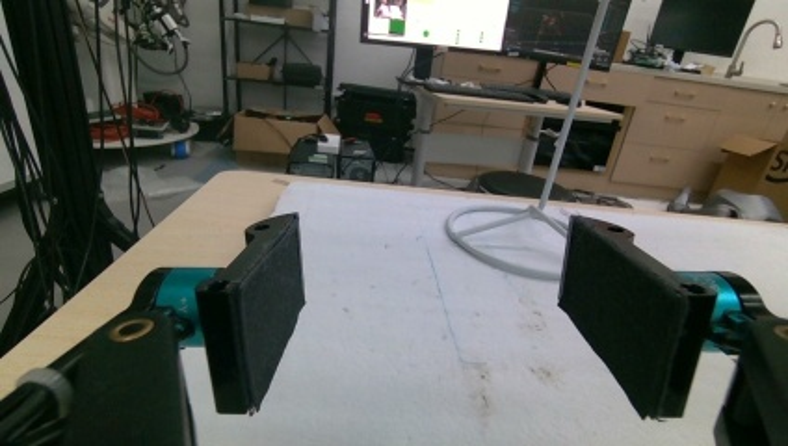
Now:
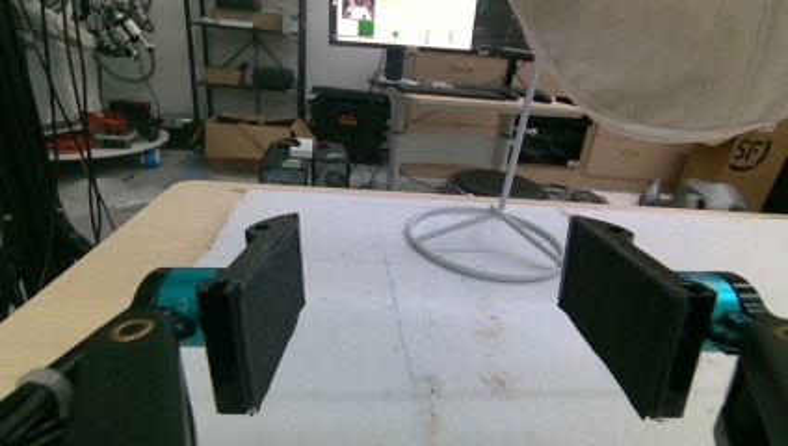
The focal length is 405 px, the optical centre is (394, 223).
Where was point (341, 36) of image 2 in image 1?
[371, 34]
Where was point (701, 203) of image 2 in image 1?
[734, 214]
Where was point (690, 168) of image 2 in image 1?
[722, 177]
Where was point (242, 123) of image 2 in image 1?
[270, 118]
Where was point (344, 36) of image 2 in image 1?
[375, 34]
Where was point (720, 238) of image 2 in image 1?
[762, 248]
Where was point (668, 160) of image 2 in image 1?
[699, 169]
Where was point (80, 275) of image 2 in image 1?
[142, 255]
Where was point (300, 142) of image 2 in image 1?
[327, 138]
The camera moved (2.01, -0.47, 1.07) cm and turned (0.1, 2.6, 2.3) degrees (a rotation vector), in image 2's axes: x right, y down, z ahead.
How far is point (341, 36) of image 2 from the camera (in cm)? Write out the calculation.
In image 1: (371, 34)
Lens distortion: small
With the camera's turn undone = (371, 34) rotated by (-0.1, -2.6, -2.3) degrees = (345, 36)
Shift in x = 345 - 341 = 4 px, too small to triangulate
Estimated depth ≈ 162.1 cm
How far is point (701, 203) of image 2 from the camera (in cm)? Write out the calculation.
In image 1: (734, 214)
Lens distortion: small
With the camera's turn undone = (734, 214) rotated by (-0.1, -2.6, -2.3) degrees = (703, 202)
Shift in x = 703 - 701 = 2 px, too small to triangulate
Estimated depth ≈ 221.6 cm
